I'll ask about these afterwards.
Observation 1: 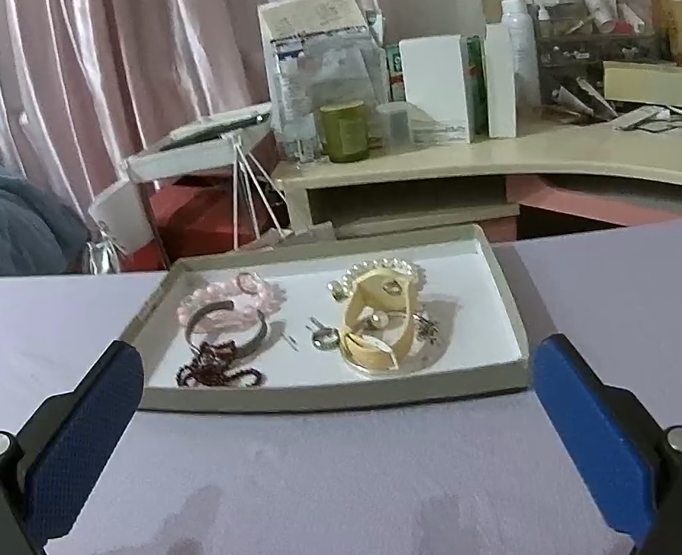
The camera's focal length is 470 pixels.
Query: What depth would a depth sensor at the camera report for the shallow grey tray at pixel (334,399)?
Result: Roughly 279 mm from the viewpoint.
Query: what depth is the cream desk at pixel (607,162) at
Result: 598 mm from the camera.
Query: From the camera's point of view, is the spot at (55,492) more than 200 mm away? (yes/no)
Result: No
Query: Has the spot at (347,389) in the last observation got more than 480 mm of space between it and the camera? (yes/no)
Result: No
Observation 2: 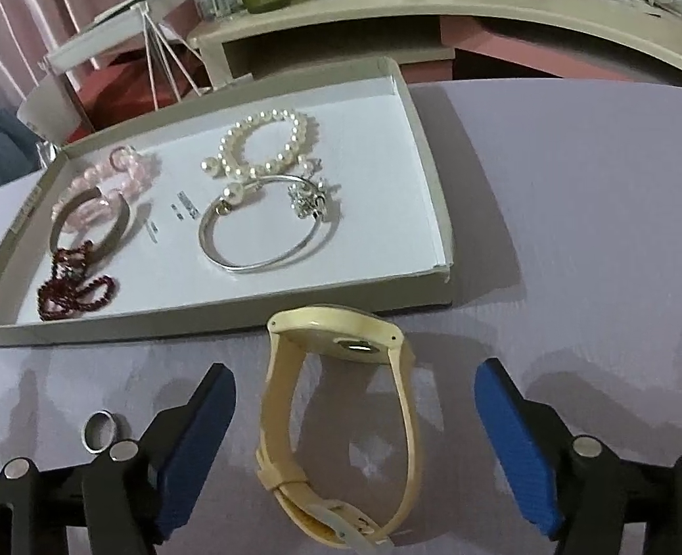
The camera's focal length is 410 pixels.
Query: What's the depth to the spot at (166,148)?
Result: That's 285 mm.
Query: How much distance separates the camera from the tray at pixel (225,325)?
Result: 166 mm.
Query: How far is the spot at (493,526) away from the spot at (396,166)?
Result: The distance is about 184 mm.
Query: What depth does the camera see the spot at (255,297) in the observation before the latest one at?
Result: Around 425 mm.
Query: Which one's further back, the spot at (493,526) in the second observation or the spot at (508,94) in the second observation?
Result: The spot at (508,94) in the second observation sits farther back.
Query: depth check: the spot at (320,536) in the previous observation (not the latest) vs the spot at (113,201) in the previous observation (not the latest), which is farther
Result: I'd go with the spot at (113,201) in the previous observation (not the latest).
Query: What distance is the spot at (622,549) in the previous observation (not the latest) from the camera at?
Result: I'd estimate 163 mm.
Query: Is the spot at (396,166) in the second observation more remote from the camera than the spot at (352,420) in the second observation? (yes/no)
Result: Yes
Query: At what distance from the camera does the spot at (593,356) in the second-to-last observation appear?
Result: Roughly 278 mm.
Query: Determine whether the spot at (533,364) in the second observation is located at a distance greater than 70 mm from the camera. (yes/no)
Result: Yes
